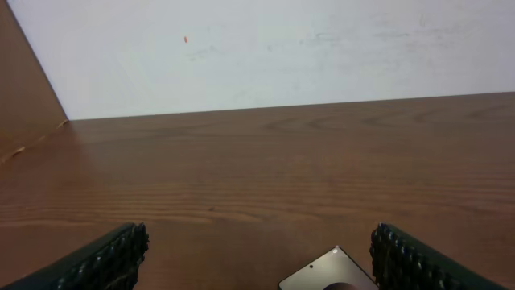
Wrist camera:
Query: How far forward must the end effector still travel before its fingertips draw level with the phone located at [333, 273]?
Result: 0.096 m
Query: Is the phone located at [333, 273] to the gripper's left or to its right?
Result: Right
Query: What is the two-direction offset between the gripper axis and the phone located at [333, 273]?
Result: Right: 0.070 m; down: 0.142 m
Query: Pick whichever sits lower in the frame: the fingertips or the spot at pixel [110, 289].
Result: The spot at pixel [110, 289]
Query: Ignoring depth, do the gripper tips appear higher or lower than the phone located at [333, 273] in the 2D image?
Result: Higher
